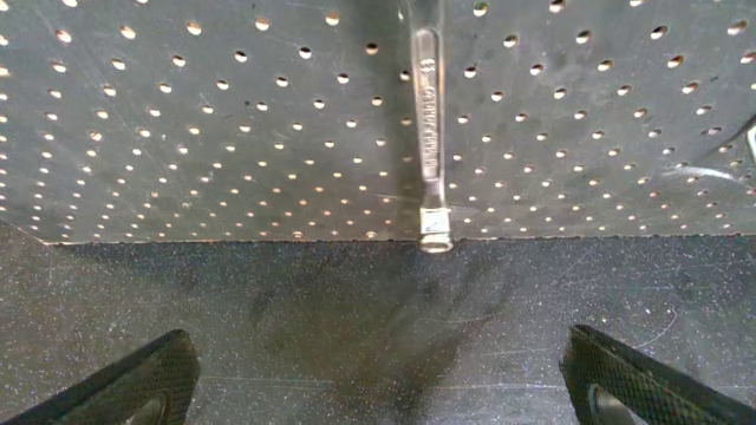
<question>In gripper-forward terms, how far away is the pegboard at 177,118 from the tips? Give it in centimetres.</question>
<answer>10.6</answer>
<question>sideways + vertical offset from gripper axis to the pegboard at 177,118
Give it in centimetres. Positive means left and down.</question>
<answer>9.9, -3.4</answer>
